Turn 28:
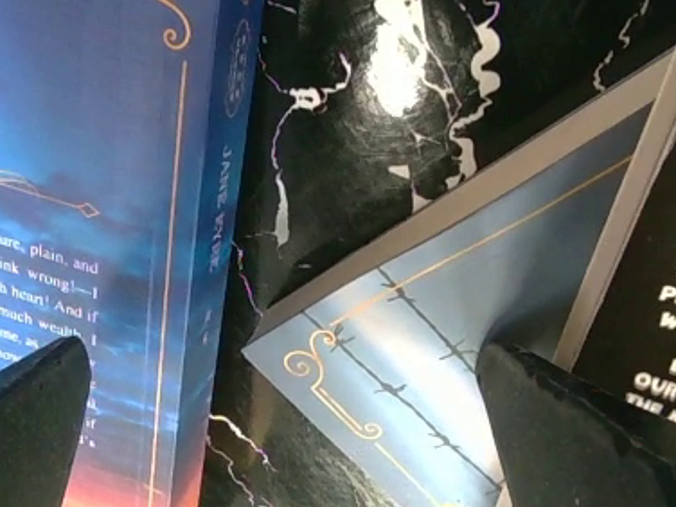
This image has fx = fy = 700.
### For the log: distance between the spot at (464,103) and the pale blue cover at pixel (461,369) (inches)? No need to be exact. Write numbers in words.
two inches

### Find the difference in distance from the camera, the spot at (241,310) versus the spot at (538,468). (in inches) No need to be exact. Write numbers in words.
three inches

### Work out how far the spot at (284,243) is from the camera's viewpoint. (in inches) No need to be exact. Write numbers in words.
seven inches

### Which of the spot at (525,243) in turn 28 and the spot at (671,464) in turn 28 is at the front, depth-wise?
the spot at (671,464) in turn 28

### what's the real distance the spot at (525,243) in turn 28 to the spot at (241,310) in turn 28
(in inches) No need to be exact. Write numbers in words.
three inches

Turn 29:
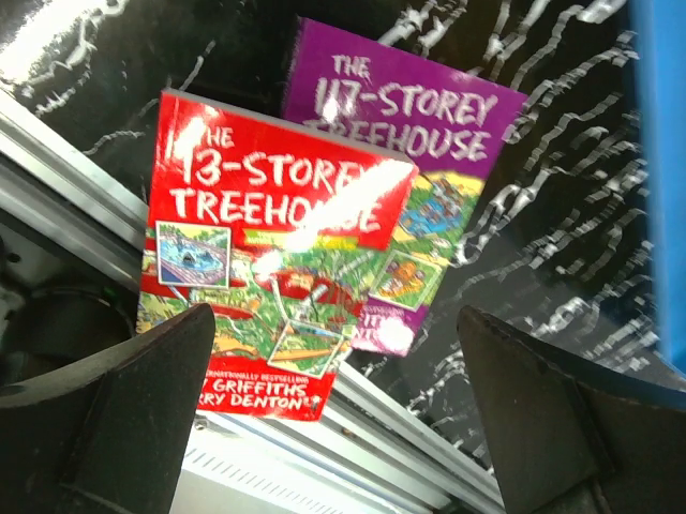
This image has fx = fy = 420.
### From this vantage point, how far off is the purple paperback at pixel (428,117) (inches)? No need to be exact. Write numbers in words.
nine inches

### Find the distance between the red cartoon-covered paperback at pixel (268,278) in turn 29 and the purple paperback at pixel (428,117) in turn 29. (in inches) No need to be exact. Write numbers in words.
five inches

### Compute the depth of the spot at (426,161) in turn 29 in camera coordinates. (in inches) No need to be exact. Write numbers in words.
ten inches

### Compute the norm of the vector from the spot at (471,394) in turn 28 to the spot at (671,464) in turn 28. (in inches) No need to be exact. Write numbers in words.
three inches

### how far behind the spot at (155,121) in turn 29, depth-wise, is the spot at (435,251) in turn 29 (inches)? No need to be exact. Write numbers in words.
two inches

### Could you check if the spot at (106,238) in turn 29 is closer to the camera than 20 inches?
yes

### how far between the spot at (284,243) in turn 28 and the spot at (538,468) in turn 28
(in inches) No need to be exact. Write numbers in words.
three inches

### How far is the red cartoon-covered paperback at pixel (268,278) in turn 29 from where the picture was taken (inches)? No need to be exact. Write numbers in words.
nine inches

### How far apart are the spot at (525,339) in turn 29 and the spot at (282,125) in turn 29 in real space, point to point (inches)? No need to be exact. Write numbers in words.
six inches

